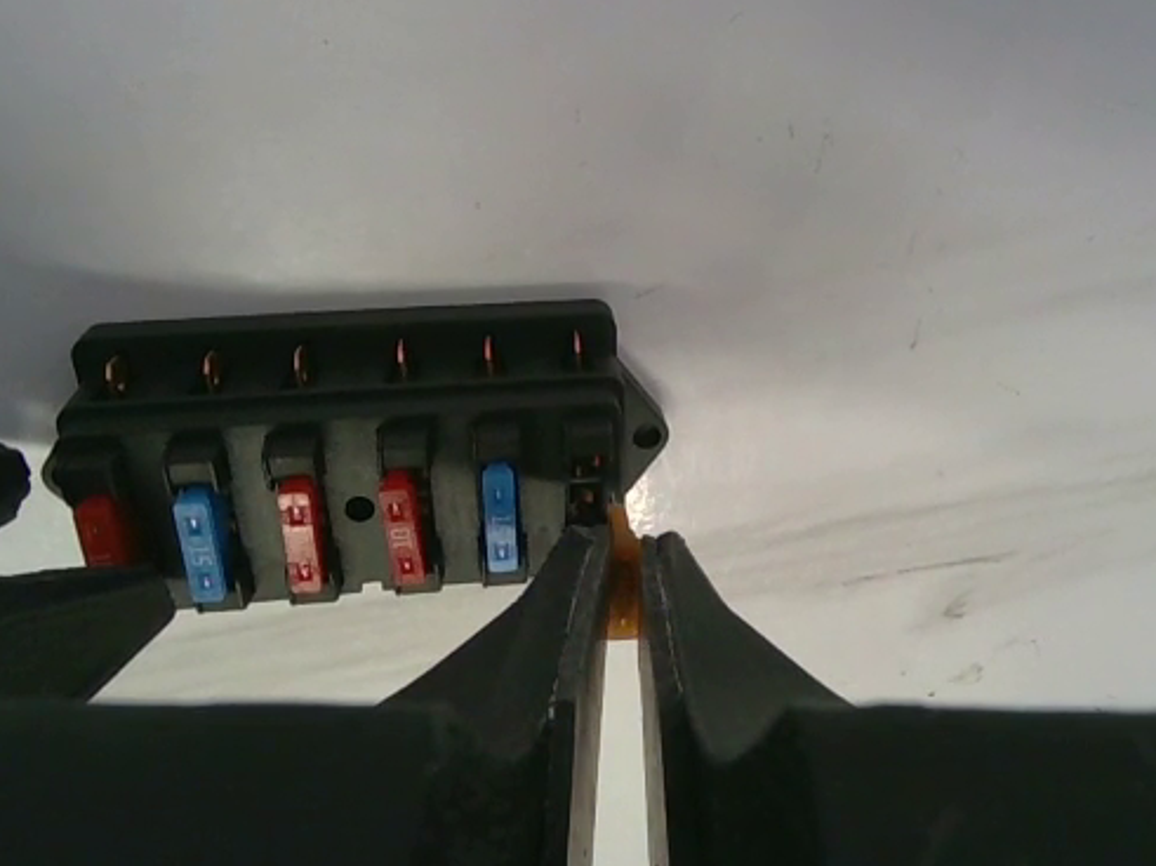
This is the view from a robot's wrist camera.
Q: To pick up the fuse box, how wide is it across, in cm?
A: 4.8cm
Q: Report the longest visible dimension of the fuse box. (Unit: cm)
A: 10.5cm
